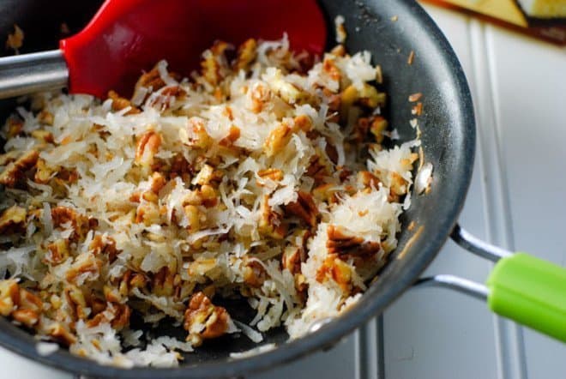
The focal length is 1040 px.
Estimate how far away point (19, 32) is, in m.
0.412
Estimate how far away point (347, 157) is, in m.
0.410
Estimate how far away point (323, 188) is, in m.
0.386
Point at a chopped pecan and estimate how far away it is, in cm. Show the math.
Location: (349, 243)
Opposite edges: (328, 237), (378, 251)
Size in pixels = √((378 − 328)² + (251 − 237)²) = 52 px
Real size ≈ 1.8 cm
Depth = focal length × real size ÷ size in pixels = 1040 × 1.8 ÷ 52 = 36.0 cm
